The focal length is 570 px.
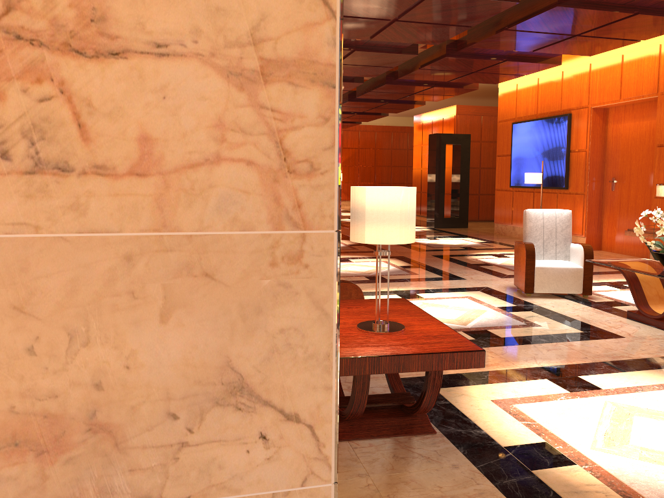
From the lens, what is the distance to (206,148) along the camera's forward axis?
1215mm

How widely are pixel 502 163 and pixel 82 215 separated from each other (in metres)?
13.1

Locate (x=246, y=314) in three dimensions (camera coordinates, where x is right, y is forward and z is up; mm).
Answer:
(-188, 1265, -194)

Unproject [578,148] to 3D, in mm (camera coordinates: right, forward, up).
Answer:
(4646, 10821, 1466)

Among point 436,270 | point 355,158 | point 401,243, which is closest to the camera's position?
point 401,243

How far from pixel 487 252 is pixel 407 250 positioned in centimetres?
142

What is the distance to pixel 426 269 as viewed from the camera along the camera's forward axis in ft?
27.3

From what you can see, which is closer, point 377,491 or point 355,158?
point 377,491

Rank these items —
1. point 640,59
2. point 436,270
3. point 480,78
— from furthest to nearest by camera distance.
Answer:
point 480,78 → point 640,59 → point 436,270

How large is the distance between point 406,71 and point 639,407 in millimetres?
8615

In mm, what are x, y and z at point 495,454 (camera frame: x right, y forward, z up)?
(780, 2750, -1095)

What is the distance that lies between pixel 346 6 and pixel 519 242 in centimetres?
339

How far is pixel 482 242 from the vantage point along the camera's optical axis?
12.0 meters

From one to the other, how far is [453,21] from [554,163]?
534 cm

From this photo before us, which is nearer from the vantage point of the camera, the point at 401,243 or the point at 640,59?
the point at 401,243

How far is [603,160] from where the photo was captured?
1067cm

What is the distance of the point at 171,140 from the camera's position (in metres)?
1.20

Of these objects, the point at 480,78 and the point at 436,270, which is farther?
the point at 480,78

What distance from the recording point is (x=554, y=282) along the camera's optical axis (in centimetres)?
638

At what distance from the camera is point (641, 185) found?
32.2 ft

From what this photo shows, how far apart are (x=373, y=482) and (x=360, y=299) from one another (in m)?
1.35

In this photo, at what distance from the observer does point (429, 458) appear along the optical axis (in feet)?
8.87

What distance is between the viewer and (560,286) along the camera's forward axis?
6387mm
